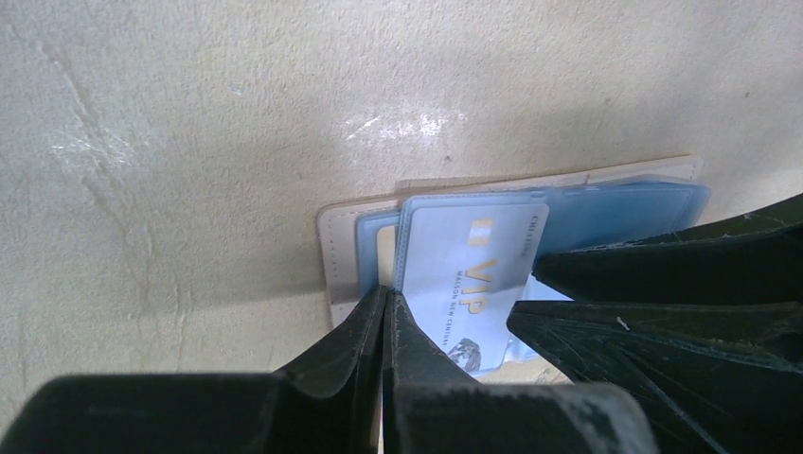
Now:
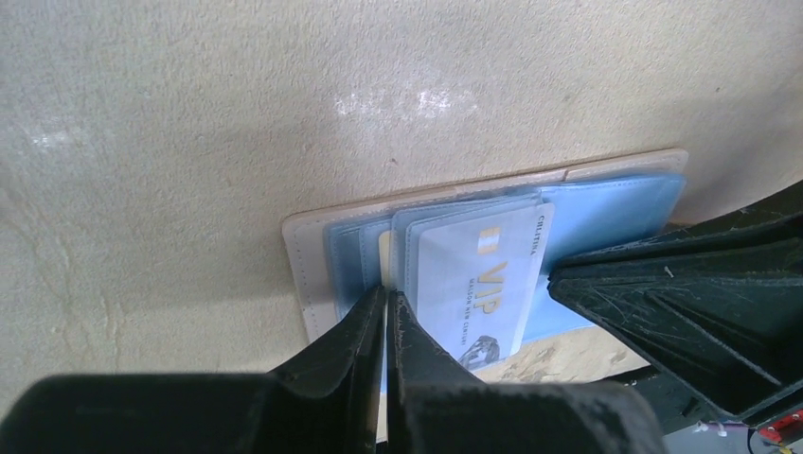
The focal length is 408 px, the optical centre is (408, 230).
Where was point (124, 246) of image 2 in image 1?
[201, 235]
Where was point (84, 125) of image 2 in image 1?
[182, 119]
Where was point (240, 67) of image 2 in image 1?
[321, 68]
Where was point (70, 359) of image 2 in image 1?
[139, 347]
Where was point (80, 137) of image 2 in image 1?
[177, 130]
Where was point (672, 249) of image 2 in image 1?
moved
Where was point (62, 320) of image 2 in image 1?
[138, 306]
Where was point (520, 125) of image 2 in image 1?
[564, 126]
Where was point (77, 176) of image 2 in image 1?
[169, 166]
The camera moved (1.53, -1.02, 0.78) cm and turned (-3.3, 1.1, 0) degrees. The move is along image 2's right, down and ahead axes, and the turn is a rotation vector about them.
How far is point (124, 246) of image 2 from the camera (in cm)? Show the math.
In image 1: (201, 235)
Lens distortion: small
Corrected for the turn = (201, 235) rotated by (3.3, -1.1, 0) degrees = (191, 211)
Shift in x = 191 - 124 = 67 px
Pixels from centre = 191 - 408 = -217 px
Depth = (focal length * move right - pixels from centre * move ahead) / shift = (408 * 1.53 - (-217) * 0.78) / 67 = (624.24 - (-169.26)) / 67 = 793.5 / 67 = 11.8 cm
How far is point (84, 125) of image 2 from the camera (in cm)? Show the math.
In image 1: (182, 119)
Lens distortion: small
Corrected for the turn = (182, 119) rotated by (3.3, -1.1, 0) degrees = (168, 92)
Shift in x = 168 - 84 = 84 px
Pixels from centre = 168 - 408 = -240 px
Depth = (focal length * move right - pixels from centre * move ahead) / shift = (408 * 1.53 - (-240) * 0.78) / 84 = (624.24 - (-187.2)) / 84 = 811.44 / 84 = 9.7 cm
